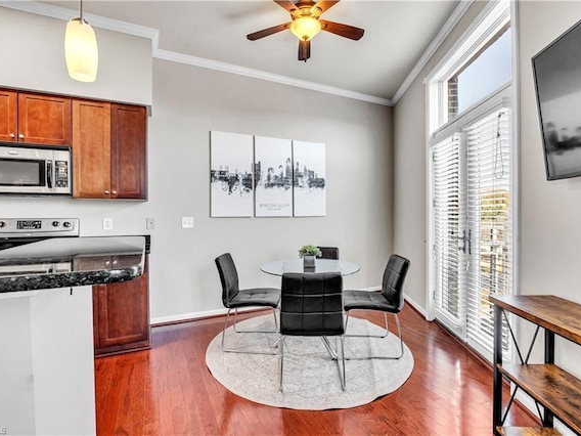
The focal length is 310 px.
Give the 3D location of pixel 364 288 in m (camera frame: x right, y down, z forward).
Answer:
(1.07, 1.01, 4.47)

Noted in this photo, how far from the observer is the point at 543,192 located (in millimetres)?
1783

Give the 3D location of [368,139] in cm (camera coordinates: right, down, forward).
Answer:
(114, -114, 452)

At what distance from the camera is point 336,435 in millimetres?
1708

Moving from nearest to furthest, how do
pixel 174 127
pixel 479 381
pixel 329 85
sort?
pixel 479 381
pixel 174 127
pixel 329 85

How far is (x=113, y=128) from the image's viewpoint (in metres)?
2.84

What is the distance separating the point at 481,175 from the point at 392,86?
2.18m

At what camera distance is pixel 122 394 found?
6.84 ft

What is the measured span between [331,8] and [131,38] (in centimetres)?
187

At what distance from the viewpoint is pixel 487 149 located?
2431 mm

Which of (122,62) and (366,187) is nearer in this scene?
(122,62)

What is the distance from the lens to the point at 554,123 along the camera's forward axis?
1568mm

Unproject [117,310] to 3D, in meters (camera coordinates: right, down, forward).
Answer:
(-1.49, 0.80, 2.66)

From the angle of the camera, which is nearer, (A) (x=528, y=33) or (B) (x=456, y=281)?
(A) (x=528, y=33)

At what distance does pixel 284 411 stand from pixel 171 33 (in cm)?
337

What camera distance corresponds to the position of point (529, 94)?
6.12 feet

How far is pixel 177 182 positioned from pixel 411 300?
3.23m

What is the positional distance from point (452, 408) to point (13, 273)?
2.31 metres

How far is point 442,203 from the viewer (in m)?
3.23

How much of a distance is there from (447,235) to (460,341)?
995mm

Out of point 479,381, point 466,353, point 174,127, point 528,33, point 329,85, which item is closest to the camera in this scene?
point 528,33

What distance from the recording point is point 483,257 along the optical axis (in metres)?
2.52
